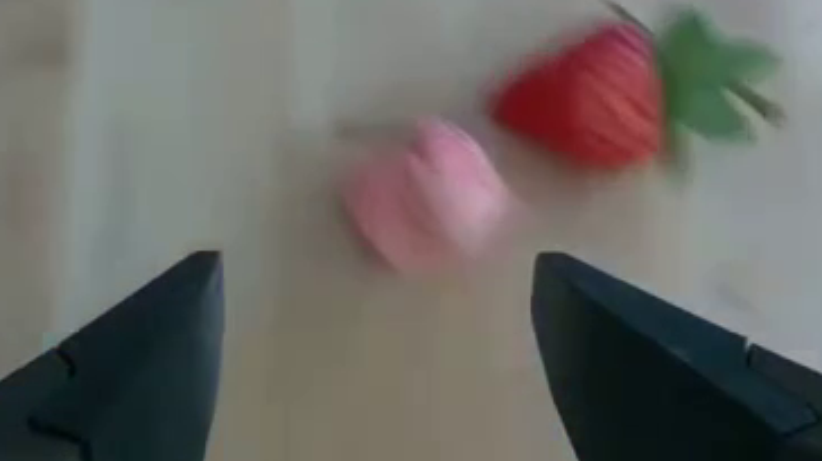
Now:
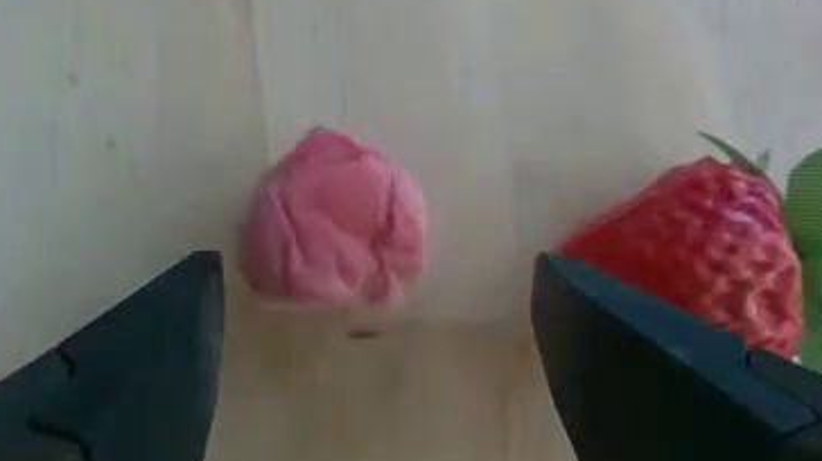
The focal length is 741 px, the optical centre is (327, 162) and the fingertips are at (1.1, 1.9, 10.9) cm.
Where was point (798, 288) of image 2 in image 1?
[661, 96]
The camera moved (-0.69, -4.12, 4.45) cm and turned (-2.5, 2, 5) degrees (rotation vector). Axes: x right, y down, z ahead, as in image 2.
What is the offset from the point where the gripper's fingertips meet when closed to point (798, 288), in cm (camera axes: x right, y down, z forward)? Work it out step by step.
Match in image 1: (661, 96)
Lens distortion: small
Corrected for the turn = (661, 96) rotated by (2.5, -2, -5) degrees = (624, 37)
Disparity in y = 37 - 288 = -251 px
Pixels from centre = 37 - 162 = -125 px
Depth = (focal length · move down - pixels from centre · move ahead) / disparity = (741 · (-4.12) - (-125) · 4.45) / (-251) = (-3052.92 - (-556.25)) / (-251) = -2496.67 / (-251) = 9.9 cm
Right of the camera = (x - centre x) · depth / focal length = (798 - 327) · 9.9 / 741 = 6.3 cm
Down from the camera = (y - centre y) · depth / focal length = (288 - 162) · 9.9 / 741 = 1.7 cm
Offset = (right, down, depth) - fingertips = (6.3, 1.7, 9.9) - (1.1, 1.9, 10.9) = (5.2, -0.2, -1.0) cm
Between the fingers? no
